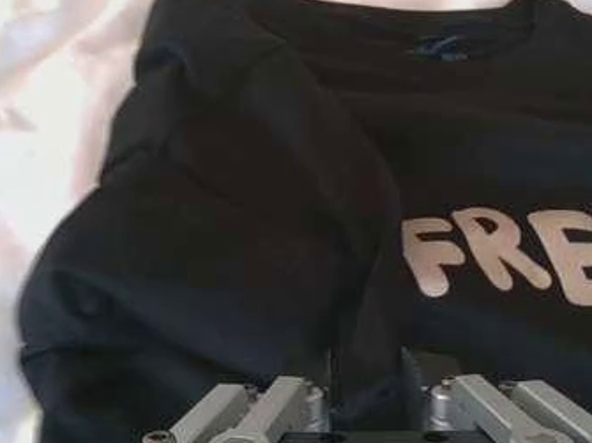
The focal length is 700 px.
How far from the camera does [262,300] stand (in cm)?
24.5

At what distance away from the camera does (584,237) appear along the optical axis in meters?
0.322

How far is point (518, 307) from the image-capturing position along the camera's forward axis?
282 mm

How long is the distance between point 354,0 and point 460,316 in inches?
9.38

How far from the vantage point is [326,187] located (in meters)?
0.271

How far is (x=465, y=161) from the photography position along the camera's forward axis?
1.093 ft

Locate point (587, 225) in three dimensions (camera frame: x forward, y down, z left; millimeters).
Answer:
(326, 2, -139)

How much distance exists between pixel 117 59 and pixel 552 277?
236mm

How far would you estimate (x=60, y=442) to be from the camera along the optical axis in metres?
0.222

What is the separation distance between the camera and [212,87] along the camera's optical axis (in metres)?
0.297

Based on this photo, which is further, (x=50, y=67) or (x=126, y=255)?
(x=50, y=67)

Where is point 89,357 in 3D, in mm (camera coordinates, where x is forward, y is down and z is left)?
(239, 46, 70)

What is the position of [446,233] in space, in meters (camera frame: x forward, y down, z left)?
(0.305, 0.005, -0.066)

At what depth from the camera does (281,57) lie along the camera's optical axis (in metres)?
0.305

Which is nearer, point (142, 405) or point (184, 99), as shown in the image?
point (142, 405)

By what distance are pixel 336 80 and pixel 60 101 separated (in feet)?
0.442

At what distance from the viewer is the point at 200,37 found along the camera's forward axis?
1.018 ft

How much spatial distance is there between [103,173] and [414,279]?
13.4 centimetres

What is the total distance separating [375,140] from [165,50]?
105 mm

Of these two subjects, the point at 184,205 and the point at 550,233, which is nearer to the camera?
the point at 184,205

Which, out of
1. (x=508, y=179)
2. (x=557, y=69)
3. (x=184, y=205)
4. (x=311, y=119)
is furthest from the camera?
(x=557, y=69)

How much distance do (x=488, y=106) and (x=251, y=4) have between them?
0.473 ft

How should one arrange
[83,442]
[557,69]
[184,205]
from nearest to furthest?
[83,442]
[184,205]
[557,69]
